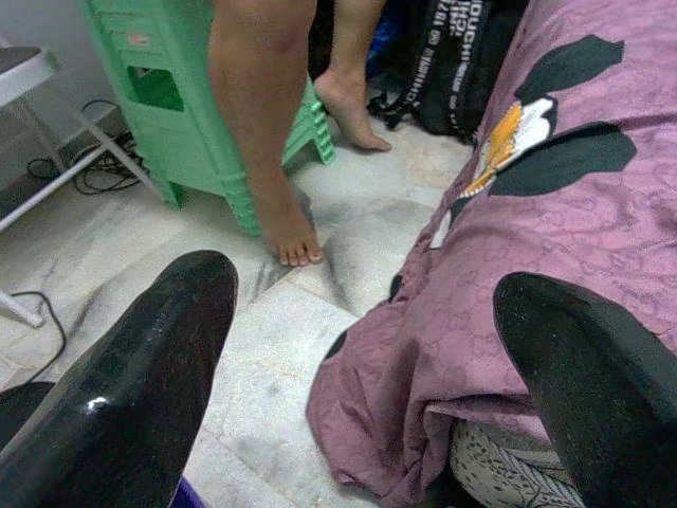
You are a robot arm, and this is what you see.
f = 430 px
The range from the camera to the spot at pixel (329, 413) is 579 millimeters.
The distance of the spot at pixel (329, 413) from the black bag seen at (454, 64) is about 784 millimeters.
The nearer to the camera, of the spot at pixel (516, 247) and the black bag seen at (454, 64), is the spot at pixel (516, 247).
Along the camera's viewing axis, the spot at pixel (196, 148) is 809 millimeters out.
